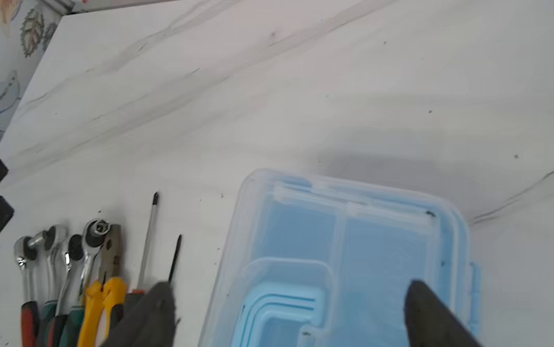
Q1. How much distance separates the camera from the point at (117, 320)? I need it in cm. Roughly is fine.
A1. approximately 41 centimetres

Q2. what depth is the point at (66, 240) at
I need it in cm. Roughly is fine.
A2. approximately 48 centimetres

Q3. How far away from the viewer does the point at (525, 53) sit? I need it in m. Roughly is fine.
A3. approximately 0.31 metres

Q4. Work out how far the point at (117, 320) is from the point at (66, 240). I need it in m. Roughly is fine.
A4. approximately 0.14 metres

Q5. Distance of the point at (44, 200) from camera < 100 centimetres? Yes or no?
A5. yes

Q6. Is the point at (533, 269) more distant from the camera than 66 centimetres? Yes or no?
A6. no

